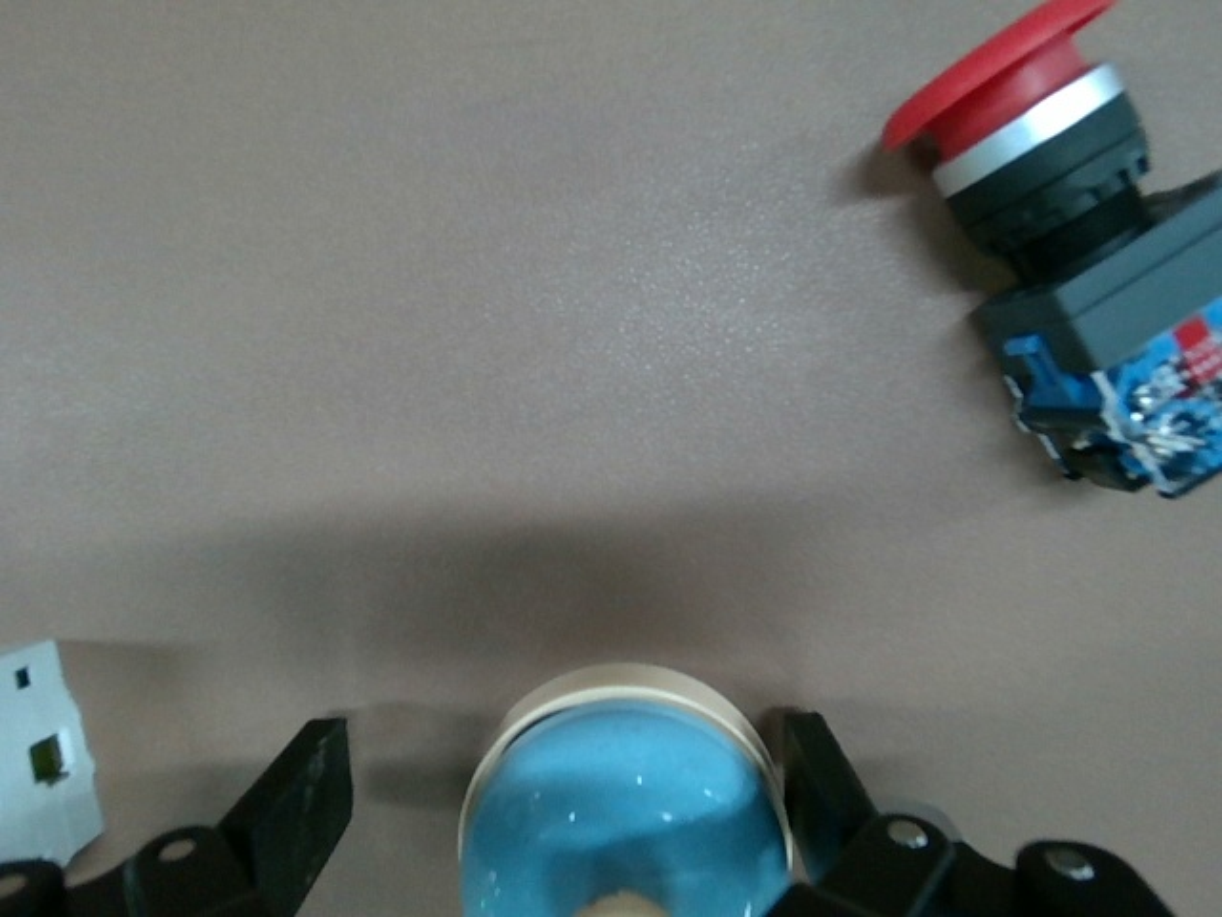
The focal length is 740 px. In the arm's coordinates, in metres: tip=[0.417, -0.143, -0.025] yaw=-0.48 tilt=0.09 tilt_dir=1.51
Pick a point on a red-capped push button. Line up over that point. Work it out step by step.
Red-capped push button: at (1033, 58)
Going straight down, the gripper lands at: (566, 730)
Offset right in the image ≈ 0.076 m
Offset up in the image ≈ 0.122 m
Image right, in the arm's axes = (cos(yaw), sin(yaw)) = (cos(-0.48), sin(-0.48)) = (0.887, -0.462)
Image up, in the arm's axes = (-sin(yaw), cos(yaw)) = (0.462, 0.887)
Move = offset right × image right + offset up × image up = 0.076 × (0.887, -0.462) + 0.122 × (0.462, 0.887) = (0.124, 0.073) m
Goal = tip + move = (0.417, -0.143) + (0.124, 0.073) = (0.541, -0.070) m
Distance to move = √(0.124² + 0.073²) = 0.144 m
Lined up before the move (within 0.02 m)? 0.144 ≥ 0.02, so no
